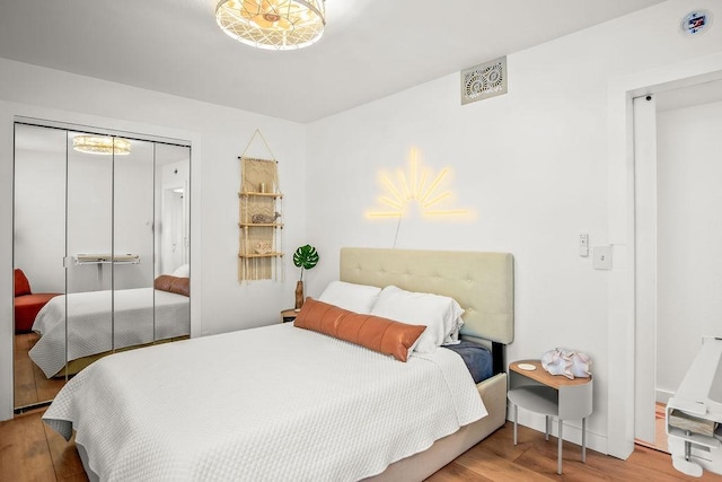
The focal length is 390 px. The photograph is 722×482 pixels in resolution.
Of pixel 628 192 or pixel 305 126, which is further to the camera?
pixel 305 126

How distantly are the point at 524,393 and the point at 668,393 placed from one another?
1.33m

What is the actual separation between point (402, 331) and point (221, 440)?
121 cm

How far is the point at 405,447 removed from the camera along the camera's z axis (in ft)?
6.29

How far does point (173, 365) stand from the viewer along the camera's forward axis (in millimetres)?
2207

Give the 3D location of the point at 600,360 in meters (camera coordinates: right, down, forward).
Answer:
(1.40, 0.70, 2.30)

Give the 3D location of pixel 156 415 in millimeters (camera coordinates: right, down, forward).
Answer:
(-843, 720, 1619)

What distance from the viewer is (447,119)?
304 centimetres

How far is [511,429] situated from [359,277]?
5.64 feet

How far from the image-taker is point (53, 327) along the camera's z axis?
2.95 meters

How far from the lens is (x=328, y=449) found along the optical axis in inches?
65.1

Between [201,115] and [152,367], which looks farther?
[201,115]

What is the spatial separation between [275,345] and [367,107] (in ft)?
7.57

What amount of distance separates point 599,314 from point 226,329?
313cm

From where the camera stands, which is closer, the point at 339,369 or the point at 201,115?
the point at 339,369

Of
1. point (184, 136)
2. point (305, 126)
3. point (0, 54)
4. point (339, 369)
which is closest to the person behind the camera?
point (339, 369)

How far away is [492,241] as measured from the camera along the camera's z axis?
2.78 metres

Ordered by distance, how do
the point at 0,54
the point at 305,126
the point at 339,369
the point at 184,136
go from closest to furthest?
the point at 339,369 < the point at 0,54 < the point at 184,136 < the point at 305,126

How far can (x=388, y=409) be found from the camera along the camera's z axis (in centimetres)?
191

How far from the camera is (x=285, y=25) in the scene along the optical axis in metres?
2.00

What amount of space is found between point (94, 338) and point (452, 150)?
319cm

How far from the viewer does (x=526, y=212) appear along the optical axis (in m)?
2.61

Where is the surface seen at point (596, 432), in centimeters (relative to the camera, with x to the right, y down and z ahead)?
(139, 113, 232)
